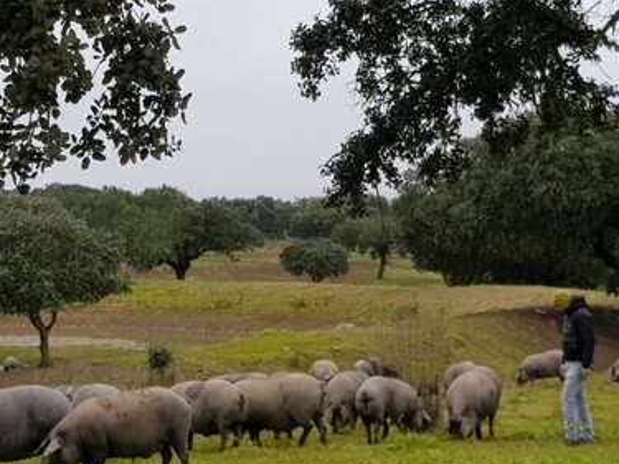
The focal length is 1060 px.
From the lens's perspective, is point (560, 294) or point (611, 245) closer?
point (560, 294)

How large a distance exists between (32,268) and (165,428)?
969 inches

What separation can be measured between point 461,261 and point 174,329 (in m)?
15.8

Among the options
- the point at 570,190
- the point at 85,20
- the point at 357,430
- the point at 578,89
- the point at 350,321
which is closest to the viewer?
the point at 85,20

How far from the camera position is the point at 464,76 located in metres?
13.1

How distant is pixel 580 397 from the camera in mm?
16771

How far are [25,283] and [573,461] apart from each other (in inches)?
1034

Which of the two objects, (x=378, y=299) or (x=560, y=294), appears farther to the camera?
(x=378, y=299)

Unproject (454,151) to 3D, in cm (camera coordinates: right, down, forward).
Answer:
(197, -110, 1441)

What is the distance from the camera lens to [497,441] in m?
17.8

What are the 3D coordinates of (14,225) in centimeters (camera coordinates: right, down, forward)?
(-1071, -24, 3841)

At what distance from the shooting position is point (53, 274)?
3770 cm

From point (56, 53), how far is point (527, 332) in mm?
37004

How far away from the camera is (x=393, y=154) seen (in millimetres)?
13984

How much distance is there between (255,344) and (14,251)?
927cm

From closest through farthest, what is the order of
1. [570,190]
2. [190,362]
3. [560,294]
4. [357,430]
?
[560,294], [357,430], [190,362], [570,190]

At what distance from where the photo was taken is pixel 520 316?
1703 inches

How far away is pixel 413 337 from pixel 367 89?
529 inches

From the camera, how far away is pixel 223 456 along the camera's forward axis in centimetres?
1627

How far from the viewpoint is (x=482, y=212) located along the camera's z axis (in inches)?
1770

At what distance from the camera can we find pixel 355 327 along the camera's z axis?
44583 millimetres

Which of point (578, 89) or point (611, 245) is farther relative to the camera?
point (611, 245)

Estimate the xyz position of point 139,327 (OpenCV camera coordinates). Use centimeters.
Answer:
(-949, 534, 5926)
